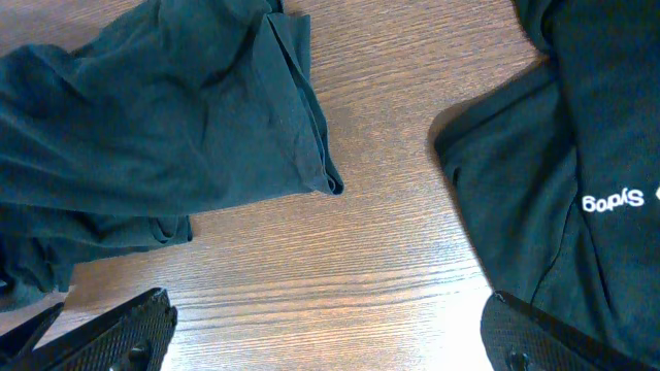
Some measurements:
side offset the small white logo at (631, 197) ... right: 213 millimetres
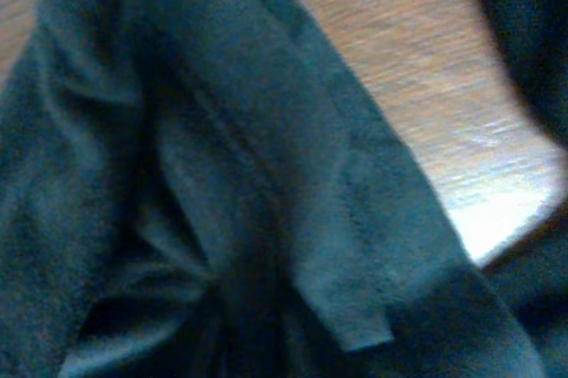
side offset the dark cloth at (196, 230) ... left: 14 millimetres
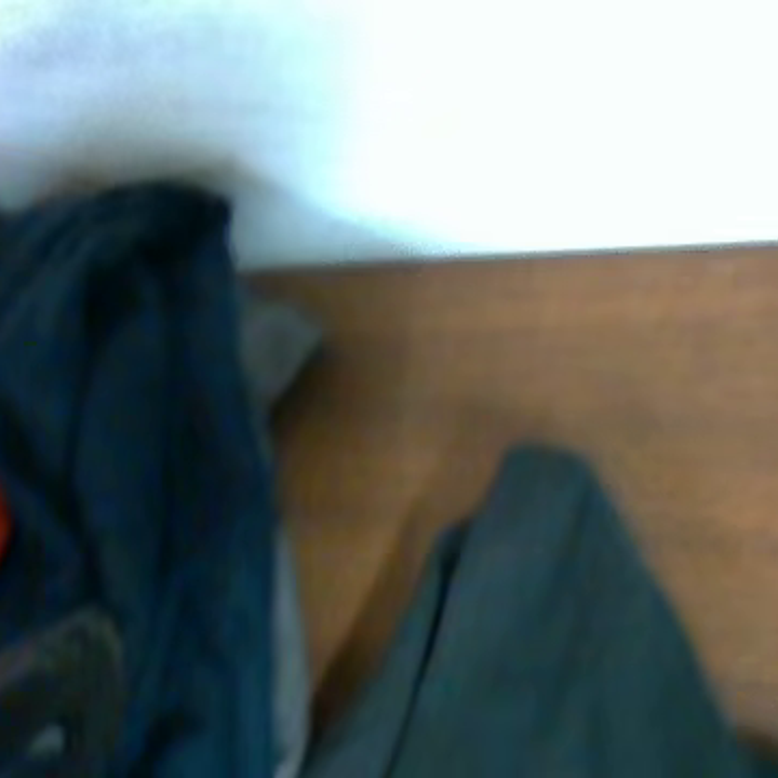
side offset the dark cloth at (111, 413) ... left: 103 millimetres
